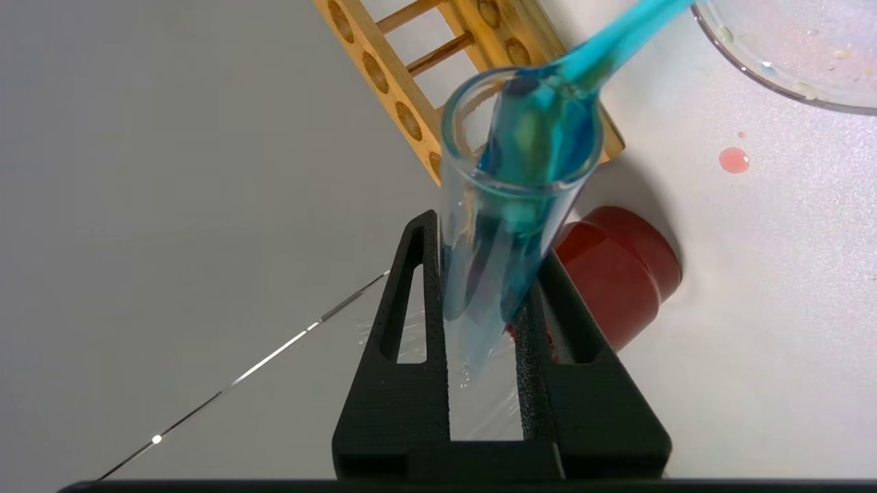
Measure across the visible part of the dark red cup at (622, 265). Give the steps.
Real span ~ 7.3 cm
Edges: (590, 212), (654, 318)
Span in pixels = sqrt((654 - 590)**2 + (318 - 212)**2) = 124 px
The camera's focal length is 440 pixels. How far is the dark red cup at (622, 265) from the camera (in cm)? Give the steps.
Depth = focal length * real span / span in pixels = 440 * 7.3 / 124 = 25.9 cm
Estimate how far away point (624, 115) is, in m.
0.22
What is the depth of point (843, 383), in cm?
21.5
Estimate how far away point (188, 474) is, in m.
0.39
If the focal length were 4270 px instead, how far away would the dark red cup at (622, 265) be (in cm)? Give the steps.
Depth = focal length * real span / span in pixels = 4270 * 7.3 / 124 = 251.4 cm
